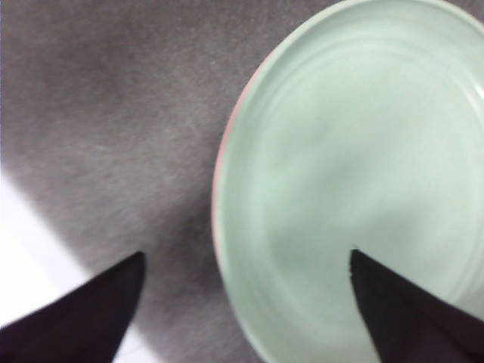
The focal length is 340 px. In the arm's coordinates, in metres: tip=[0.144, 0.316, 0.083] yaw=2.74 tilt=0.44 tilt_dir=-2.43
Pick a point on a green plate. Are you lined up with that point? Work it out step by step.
Green plate: at (363, 188)
Where the gripper would land: (232, 244)
Offset right in the picture: about 0.079 m
Offset up in the picture: about 0.027 m
Picture right, in the arm's axes = (cos(yaw), sin(yaw)) = (cos(2.74), sin(2.74)) = (-0.920, 0.391)
Picture up, in the arm's axes = (-sin(yaw), cos(yaw)) = (-0.391, -0.920)
Move = offset right * picture right + offset up * picture up = 0.079 * (-0.920, 0.391) + 0.027 * (-0.391, -0.920) = (-0.083, 0.006) m
Goal = tip + move = (0.144, 0.316) + (-0.083, 0.006) = (0.061, 0.322) m
Distance to move = sqrt((-0.083)^2 + 0.006^2) = 0.083 m
Lined up (within 0.02 m)? 0.083 >= 0.02, so no
